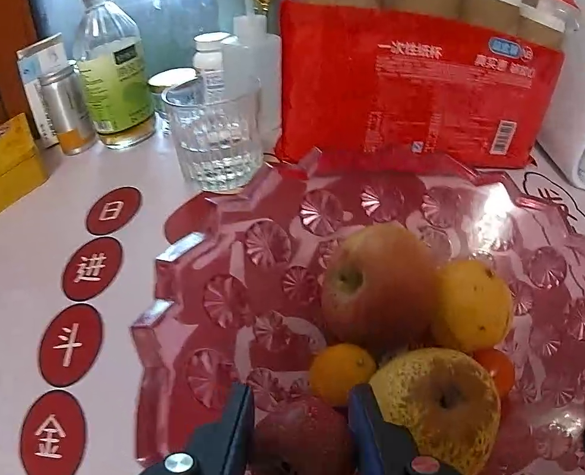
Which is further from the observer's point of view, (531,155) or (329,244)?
(531,155)

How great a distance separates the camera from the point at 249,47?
316 millimetres

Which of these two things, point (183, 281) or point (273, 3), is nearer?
point (183, 281)

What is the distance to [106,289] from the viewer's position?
24.0 cm

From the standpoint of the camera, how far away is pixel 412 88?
10.67 inches

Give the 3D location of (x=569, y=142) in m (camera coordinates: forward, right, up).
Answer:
(0.324, 0.315, 0.128)

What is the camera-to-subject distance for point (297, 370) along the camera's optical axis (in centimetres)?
18.8

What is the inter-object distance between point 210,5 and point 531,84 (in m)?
0.36

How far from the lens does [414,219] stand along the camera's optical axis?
0.24 m

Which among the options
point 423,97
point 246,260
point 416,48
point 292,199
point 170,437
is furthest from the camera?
point 423,97

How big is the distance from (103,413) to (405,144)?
0.31 meters

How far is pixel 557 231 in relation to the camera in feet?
0.65

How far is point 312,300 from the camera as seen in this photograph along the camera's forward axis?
0.21 meters

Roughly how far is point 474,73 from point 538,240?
0.15 metres

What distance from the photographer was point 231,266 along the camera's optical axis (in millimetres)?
187

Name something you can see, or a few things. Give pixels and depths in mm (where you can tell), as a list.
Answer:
- yellow fruit (473, 304): 170 mm
- dark red apple (298, 450): 87 mm
- yellow box (0, 168): 303 mm
- glass tumbler (215, 139)
- pink glass fruit bowl (202, 281)
- reddish apple (372, 281): 167 mm

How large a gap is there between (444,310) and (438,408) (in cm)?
6.7

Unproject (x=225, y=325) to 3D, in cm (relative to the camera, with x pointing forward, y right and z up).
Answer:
(17.1, -3.2, -4.2)
